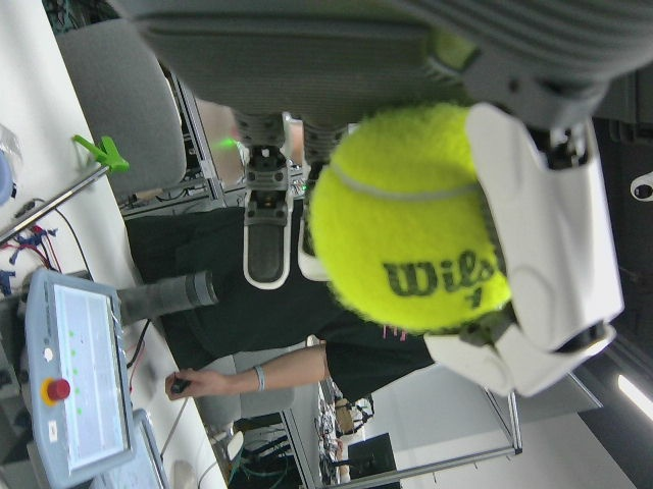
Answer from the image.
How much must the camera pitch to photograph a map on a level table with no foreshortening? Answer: 88°.
